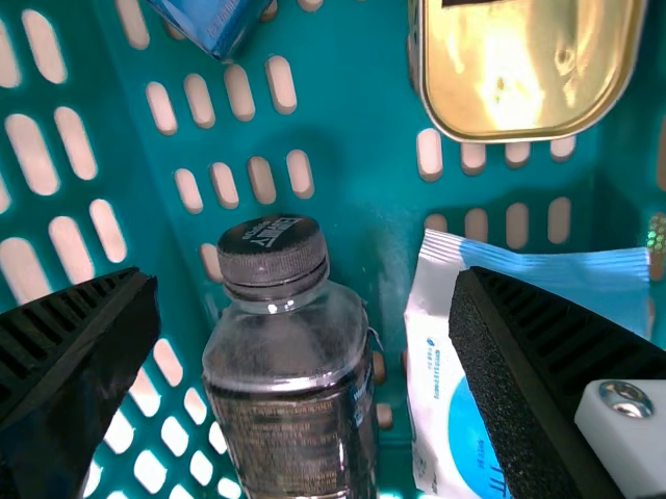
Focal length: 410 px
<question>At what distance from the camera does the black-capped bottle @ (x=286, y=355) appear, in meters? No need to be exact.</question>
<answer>0.14 meters</answer>
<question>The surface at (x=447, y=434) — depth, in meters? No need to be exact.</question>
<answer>0.17 meters</answer>
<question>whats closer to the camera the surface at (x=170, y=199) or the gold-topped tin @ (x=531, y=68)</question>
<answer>the gold-topped tin @ (x=531, y=68)</answer>
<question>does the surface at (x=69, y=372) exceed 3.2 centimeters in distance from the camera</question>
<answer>yes</answer>
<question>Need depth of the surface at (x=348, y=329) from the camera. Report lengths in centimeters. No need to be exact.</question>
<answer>16 centimeters</answer>
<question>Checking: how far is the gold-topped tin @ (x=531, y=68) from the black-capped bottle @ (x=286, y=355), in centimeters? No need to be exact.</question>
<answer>12 centimeters</answer>
